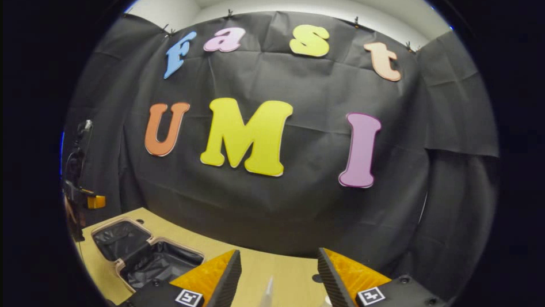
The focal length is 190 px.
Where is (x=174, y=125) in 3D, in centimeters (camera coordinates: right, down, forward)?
(-49.7, -18.0, 87.0)

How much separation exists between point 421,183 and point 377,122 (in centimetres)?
38.3

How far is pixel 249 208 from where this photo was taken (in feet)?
2.498

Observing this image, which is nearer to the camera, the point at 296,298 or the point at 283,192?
the point at 296,298

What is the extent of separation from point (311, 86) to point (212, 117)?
1.488 ft

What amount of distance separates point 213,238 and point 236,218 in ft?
0.605

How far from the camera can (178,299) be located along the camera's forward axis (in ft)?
0.170

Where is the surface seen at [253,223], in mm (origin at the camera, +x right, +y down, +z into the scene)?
(-83, 337, 762)

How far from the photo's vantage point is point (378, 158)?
27.56 inches

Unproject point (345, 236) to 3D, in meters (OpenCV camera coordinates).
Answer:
(0.319, 0.396, 0.703)

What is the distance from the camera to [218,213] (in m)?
0.786

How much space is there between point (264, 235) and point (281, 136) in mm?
488

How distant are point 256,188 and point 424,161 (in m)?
0.795

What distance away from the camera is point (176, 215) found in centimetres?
83.3

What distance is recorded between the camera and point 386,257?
658 millimetres

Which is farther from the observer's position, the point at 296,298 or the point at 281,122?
the point at 281,122

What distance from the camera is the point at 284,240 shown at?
744 millimetres

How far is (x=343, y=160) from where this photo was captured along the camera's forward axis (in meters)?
0.711

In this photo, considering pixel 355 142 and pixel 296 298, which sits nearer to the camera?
pixel 296 298

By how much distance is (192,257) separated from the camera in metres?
0.508

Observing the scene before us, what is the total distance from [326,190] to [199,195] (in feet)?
1.846
